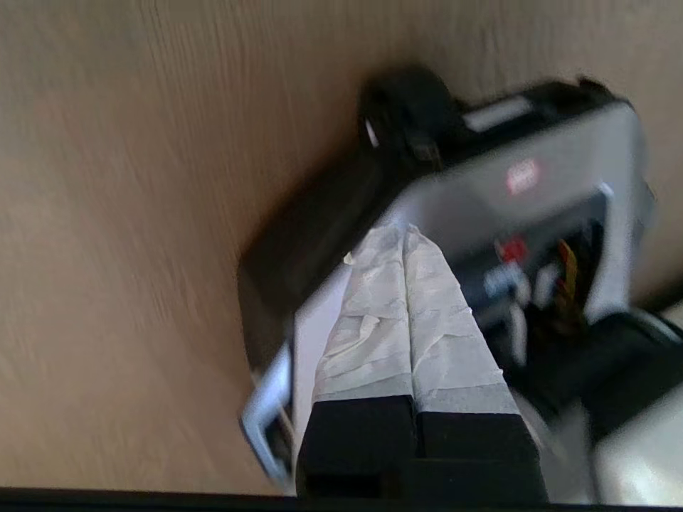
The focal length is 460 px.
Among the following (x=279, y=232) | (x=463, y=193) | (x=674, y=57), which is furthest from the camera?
(x=674, y=57)

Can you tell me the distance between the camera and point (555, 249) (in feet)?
1.93

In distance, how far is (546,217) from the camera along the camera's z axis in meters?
0.46

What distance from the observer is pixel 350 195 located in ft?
1.47

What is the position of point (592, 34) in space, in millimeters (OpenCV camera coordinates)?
(377, -333, 687)

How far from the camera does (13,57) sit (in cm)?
40.8

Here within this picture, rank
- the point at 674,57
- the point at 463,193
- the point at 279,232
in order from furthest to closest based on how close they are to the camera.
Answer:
the point at 674,57 > the point at 279,232 > the point at 463,193

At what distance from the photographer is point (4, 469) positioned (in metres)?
0.63

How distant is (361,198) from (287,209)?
7.28 inches

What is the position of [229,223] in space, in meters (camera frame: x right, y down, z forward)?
(-0.139, -0.040, 0.585)

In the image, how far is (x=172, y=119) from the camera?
0.49 meters

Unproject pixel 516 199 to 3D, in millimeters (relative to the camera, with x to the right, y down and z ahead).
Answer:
(162, -52, 425)

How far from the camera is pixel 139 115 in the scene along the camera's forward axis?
0.48 meters

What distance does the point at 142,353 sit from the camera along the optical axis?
632mm

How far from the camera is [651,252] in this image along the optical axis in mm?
1145

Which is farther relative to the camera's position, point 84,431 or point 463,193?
point 84,431

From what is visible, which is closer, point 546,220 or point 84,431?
point 546,220

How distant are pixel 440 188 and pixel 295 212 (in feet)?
0.73

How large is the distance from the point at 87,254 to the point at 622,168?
0.58 meters

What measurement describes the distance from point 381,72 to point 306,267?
0.883 ft

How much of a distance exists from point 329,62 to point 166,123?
19.2 centimetres

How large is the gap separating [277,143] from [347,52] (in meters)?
0.13
